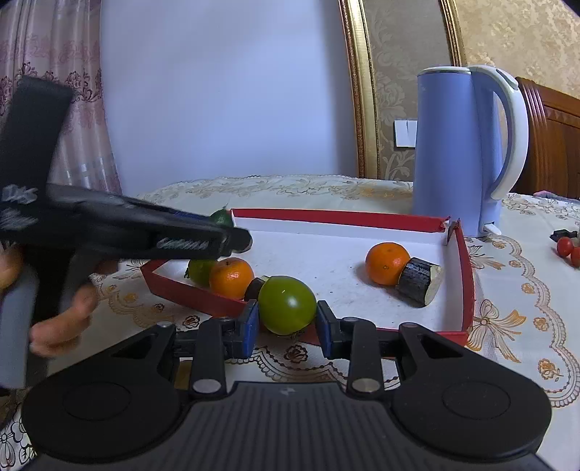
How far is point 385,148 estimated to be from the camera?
752 mm

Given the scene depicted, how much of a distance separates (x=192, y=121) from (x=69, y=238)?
1.028 m

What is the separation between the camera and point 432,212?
31.2 cm

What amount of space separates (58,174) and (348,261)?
1.286 metres

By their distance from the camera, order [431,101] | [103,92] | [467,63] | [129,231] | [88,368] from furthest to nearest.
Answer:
[103,92], [467,63], [431,101], [129,231], [88,368]

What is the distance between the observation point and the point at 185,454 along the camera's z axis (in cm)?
3.5

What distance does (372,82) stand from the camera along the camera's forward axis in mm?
635

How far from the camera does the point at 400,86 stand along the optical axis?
0.635m

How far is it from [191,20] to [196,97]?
331 millimetres

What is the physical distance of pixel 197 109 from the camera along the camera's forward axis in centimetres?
92.4

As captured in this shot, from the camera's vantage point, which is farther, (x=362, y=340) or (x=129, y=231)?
(x=129, y=231)

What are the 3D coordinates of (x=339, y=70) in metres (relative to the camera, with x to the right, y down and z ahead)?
(0.169, -0.538, 0.723)

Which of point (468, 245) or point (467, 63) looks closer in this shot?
point (468, 245)

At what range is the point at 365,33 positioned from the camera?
551 millimetres

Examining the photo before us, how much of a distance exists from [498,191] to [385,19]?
0.613 meters

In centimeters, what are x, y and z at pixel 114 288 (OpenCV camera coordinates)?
(-20.7, 5.7, 27.6)

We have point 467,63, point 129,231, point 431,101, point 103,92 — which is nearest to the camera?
point 129,231

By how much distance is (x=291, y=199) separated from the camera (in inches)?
19.53

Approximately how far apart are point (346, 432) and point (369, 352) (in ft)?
0.103

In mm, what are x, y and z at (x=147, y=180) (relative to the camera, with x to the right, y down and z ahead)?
(-650, -283, 1138)

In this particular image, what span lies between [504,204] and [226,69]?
93.9 centimetres

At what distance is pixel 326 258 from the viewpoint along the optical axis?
11.21 inches
